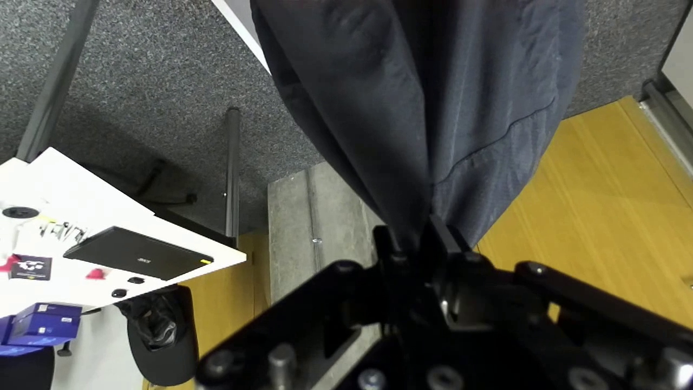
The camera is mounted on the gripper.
Query: Give the depth of the laptop at column 138, row 254 relative to the camera. No need to be exact.
Result: Roughly 4 feet.
Query: Could you check which is nearer to the camera, pixel column 88, row 24 or pixel column 97, row 366?
Result: Pixel column 88, row 24.
Query: Which sits closer to the camera, pixel column 135, row 167 or pixel column 58, row 222, in this frame?
Result: Pixel column 58, row 222.
Query: Would pixel column 585, row 111 be more than 20 feet from the camera in this shot? Write 1 for yes and 0 for no.
Result: 0
Query: So how far away from us is pixel column 567, row 189 in this picture? No need to be exact.
Result: Roughly 6 feet.
Query: Along the viewing direction, how far away is pixel column 139, row 252? No need to be exact.
Result: Roughly 4 feet.
